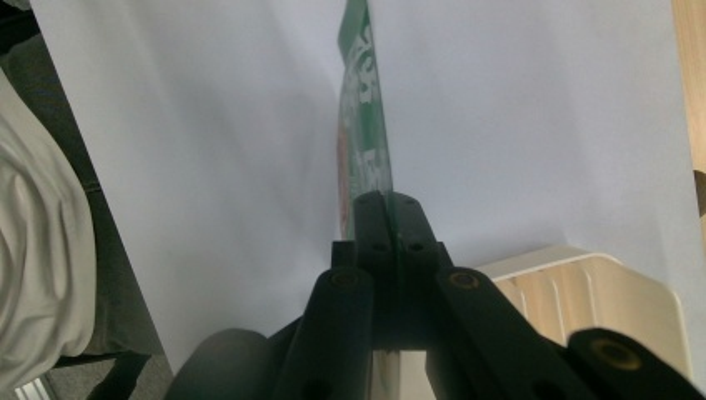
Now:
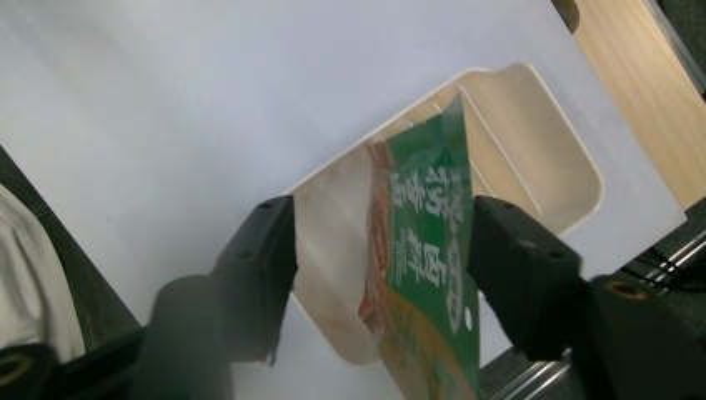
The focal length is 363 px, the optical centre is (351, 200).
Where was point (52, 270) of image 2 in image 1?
[85, 252]
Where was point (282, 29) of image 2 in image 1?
[417, 122]
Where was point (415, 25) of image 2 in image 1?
[552, 166]
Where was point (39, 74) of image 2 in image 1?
[148, 80]
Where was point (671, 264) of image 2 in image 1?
hidden
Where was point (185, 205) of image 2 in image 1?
[253, 264]
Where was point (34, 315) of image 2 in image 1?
[58, 295]
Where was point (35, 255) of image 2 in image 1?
[74, 233]
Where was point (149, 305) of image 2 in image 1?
[183, 347]
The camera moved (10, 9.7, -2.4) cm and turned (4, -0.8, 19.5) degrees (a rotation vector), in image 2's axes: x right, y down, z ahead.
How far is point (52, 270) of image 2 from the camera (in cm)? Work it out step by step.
In image 1: (85, 252)
Lens distortion: small
With the camera's turn undone = (85, 252) rotated by (-4, 0.8, -19.5) degrees = (124, 364)
Shift in y = 364 − 270 = 94 px
Pixels from centre = 364 − 200 = 164 px
Depth = (focal length × move down − pixels from centre × move ahead) ÷ shift = (363 × 9.7 − 164 × (-2.4)) ÷ 94 = (3521.1 − (-393.6)) ÷ 94 = 3914.7 ÷ 94 = 41.6 cm
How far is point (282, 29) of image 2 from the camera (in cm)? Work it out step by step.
In image 1: (417, 122)
Lens distortion: small
With the camera's turn undone = (417, 122) rotated by (-4, 0.8, -19.5) degrees = (396, 129)
Shift in x = 396 − 282 = 114 px
Pixels from centre = 396 − 351 = 45 px
Depth = (focal length × move right − pixels from centre × move ahead) ÷ shift = (363 × 10 − 45 × (-2.4)) ÷ 114 = (3630 − (-108)) ÷ 114 = 3738 ÷ 114 = 32.8 cm
